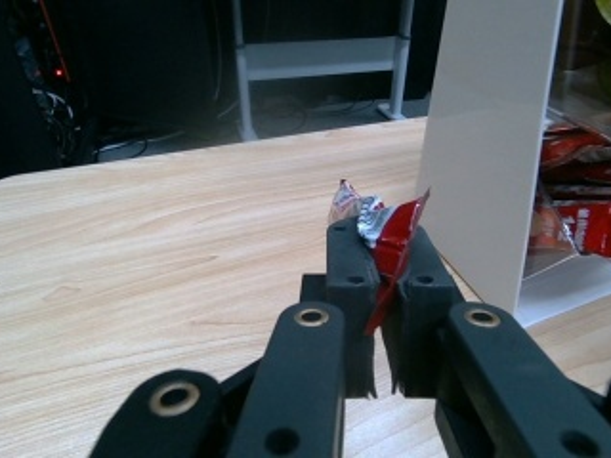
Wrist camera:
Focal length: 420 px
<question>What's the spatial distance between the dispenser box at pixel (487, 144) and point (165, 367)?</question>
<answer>22.7 cm.</answer>
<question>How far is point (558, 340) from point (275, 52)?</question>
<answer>171.7 cm.</answer>
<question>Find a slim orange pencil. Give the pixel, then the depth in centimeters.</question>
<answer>Not in view.</answer>
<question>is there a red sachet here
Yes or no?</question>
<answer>Yes.</answer>
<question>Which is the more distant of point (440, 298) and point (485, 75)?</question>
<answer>Point (485, 75).</answer>
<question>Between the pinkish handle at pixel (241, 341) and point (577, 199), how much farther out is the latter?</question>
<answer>Not in this picture.</answer>
